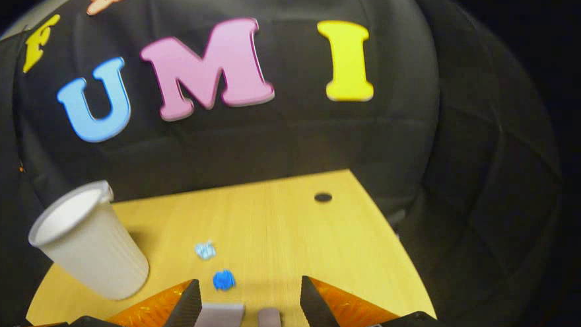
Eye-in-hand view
Along the viewing axis, point (228, 207) lies beyond point (383, 320) by 47.1 cm.
Point (222, 294) has a depth from the camera of 28.6 cm.
The straight-line distance between point (111, 116) and point (375, 67) is 84.2 cm.
From the lens, point (360, 314) is about 8.2 cm away.
The direct distance between point (360, 314) and point (228, 207) works out to 51.1 cm.
The straight-line distance between point (183, 75) and point (383, 320) is 65.0 cm.
The camera is separated from point (183, 75) by 48.8 cm.
The estimated depth of point (375, 67) from the camera is 55.3 cm.
